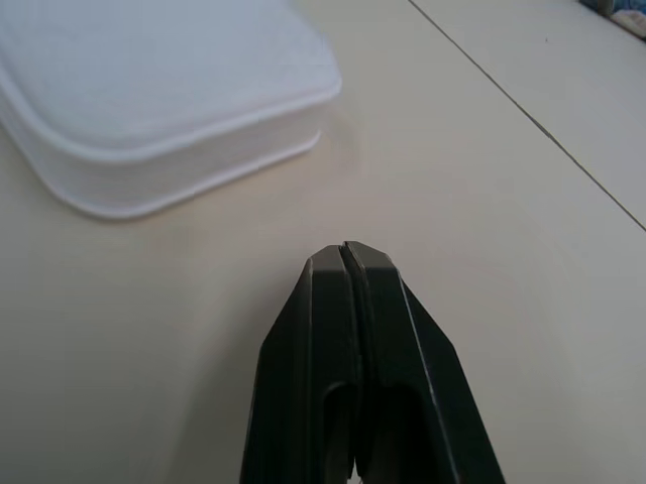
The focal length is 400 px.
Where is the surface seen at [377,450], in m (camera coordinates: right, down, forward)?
(0.009, 0.033, 0.062)

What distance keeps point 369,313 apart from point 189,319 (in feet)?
0.158

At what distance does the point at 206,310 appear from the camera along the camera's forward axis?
0.311 ft

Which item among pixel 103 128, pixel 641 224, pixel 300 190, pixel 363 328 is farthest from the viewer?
pixel 641 224

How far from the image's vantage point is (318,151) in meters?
0.137

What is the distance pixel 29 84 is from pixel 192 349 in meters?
0.070

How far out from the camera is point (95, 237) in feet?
0.318

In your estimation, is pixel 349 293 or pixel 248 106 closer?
pixel 349 293

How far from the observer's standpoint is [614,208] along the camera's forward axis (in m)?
0.193

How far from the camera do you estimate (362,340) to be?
0.061m

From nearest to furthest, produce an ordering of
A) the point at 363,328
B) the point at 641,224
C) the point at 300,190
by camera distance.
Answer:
1. the point at 363,328
2. the point at 300,190
3. the point at 641,224

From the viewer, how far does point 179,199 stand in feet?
0.353

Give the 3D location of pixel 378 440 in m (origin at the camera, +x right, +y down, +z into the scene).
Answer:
(0.009, 0.031, 0.061)

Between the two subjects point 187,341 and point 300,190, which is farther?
point 300,190

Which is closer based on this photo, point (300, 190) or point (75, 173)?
point (75, 173)

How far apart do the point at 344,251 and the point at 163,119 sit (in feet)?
0.172

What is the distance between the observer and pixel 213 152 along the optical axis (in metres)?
0.104

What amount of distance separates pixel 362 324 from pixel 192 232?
0.198ft

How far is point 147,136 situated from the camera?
8.9cm

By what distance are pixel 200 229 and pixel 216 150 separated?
2.1cm

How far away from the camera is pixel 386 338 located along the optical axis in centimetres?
6.1

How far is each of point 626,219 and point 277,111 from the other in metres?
0.182

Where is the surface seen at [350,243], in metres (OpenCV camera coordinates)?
(0.007, 0.000, 0.087)
